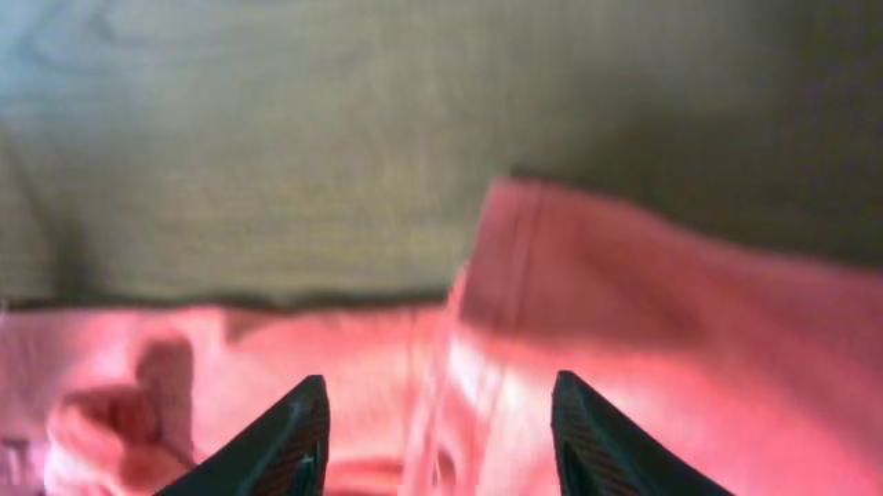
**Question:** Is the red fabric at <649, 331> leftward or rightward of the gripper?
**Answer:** The answer is right.

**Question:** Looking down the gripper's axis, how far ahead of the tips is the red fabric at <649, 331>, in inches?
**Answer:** 1.8 inches ahead.

